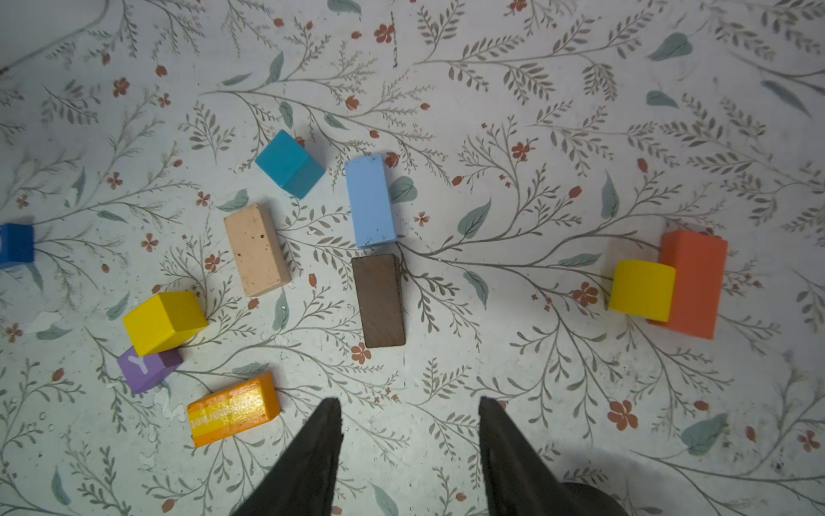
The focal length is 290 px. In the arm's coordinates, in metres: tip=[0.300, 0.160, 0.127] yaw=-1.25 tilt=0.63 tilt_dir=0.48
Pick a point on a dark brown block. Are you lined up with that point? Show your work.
Dark brown block: at (376, 271)
Going straight down, the gripper lands at: (425, 352)
Offset right in the image: about -0.030 m
Offset up in the image: about 0.052 m
Image right, in the arm's axes = (cos(yaw), sin(yaw)) = (cos(-1.25), sin(-1.25)) = (0.315, -0.949)
Image up, in the arm's axes = (-sin(yaw), cos(yaw)) = (0.949, 0.315)
Move = offset right * image right + offset up * image up = -0.030 * (0.315, -0.949) + 0.052 * (0.949, 0.315) = (0.040, 0.045) m
New position = tip + move = (0.300, 0.160) + (0.040, 0.045) = (0.340, 0.205) m
Length of the move = sqrt(0.040^2 + 0.045^2) = 0.060 m
Lined up (within 0.02 m)? 0.060 >= 0.02, so no
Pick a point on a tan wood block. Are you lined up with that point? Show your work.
Tan wood block: at (250, 228)
Going straight down, the gripper lands at: (425, 352)
Offset right in the image: about -0.127 m
Offset up in the image: about 0.083 m
Image right, in the arm's axes = (cos(yaw), sin(yaw)) = (cos(-1.25), sin(-1.25)) = (0.315, -0.949)
Image up, in the arm's axes = (-sin(yaw), cos(yaw)) = (0.949, 0.315)
Move = offset right * image right + offset up * image up = -0.127 * (0.315, -0.949) + 0.083 * (0.949, 0.315) = (0.039, 0.147) m
New position = tip + move = (0.300, 0.160) + (0.039, 0.147) = (0.339, 0.307) m
Length of the move = sqrt(0.039^2 + 0.147^2) = 0.152 m
Lined up (within 0.02 m)? 0.152 >= 0.02, so no
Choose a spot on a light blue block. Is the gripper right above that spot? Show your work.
Light blue block: at (371, 210)
Going straight down, the gripper lands at: (425, 352)
Offset right in the image: about -0.036 m
Offset up in the image: about 0.093 m
Image right, in the arm's axes = (cos(yaw), sin(yaw)) = (cos(-1.25), sin(-1.25)) = (0.315, -0.949)
Image up, in the arm's axes = (-sin(yaw), cos(yaw)) = (0.949, 0.315)
Move = offset right * image right + offset up * image up = -0.036 * (0.315, -0.949) + 0.093 * (0.949, 0.315) = (0.077, 0.063) m
New position = tip + move = (0.300, 0.160) + (0.077, 0.063) = (0.377, 0.223) m
Length of the move = sqrt(0.077^2 + 0.063^2) = 0.099 m
Lined up (within 0.02 m)? 0.099 >= 0.02, so no
